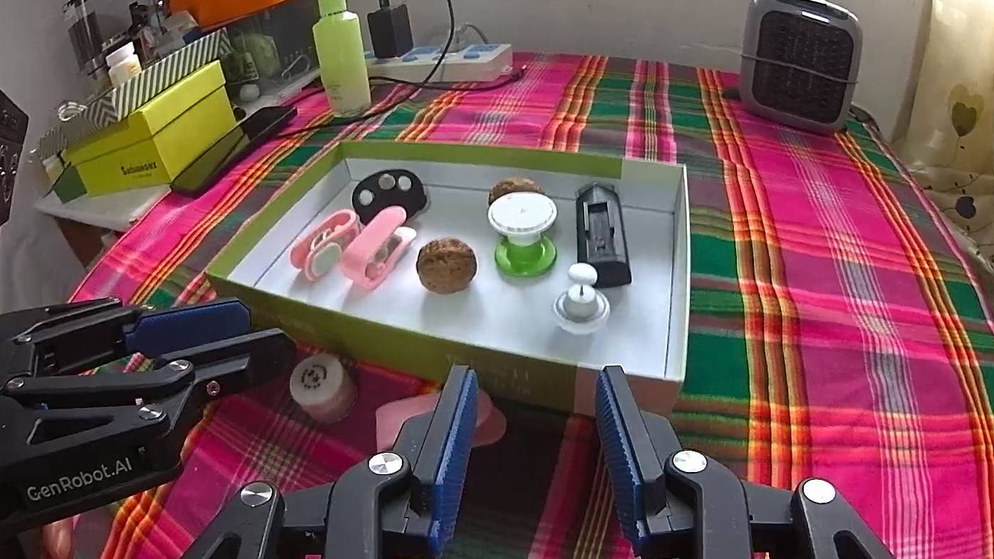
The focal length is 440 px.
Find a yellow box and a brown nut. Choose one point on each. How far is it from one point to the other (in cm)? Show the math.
Yellow box: pixel (180, 133), depth ≈ 37.1 cm
Brown nut: pixel (446, 262), depth ≈ 20.8 cm
Offset across the image ≈ 39.9 cm
Depth offset = 37.1 - 20.8 = 16.3 cm
Total distance = sqrt(offset across the image^2 + depth offset^2) = sqrt(39.9^2 + 16.3^2) = 43.1 cm
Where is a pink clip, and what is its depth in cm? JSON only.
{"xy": [375, 252], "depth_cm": 21.7}
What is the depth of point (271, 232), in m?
0.24
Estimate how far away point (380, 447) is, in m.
0.15
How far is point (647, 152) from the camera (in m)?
0.32
